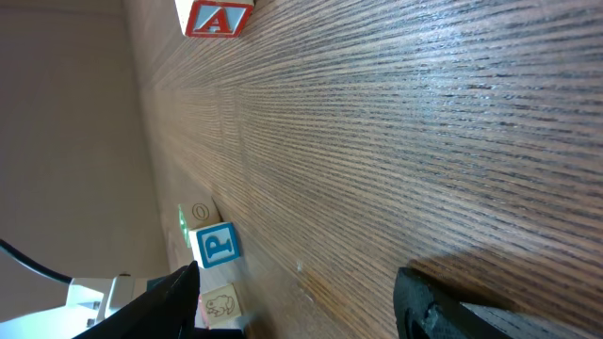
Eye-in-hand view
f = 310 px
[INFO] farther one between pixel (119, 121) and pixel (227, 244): pixel (119, 121)
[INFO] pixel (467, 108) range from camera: 6.8 centimeters
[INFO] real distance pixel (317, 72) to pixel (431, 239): 6.9 centimeters
